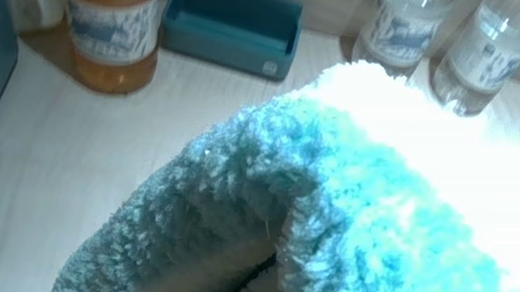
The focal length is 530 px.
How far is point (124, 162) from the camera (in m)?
0.397
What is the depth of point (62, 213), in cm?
36.1
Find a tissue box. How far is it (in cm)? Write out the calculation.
Location: (230, 22)
Endpoints: (168, 5), (297, 43)
Span in pixels = sqrt((297 - 168)^2 + (43 - 5)^2) = 134 px
Actual span ≈ 11.9 cm
Distance = focal length * actual span / span in pixels = 530 * 11.9 / 134 = 47.1 cm
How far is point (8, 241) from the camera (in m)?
0.341
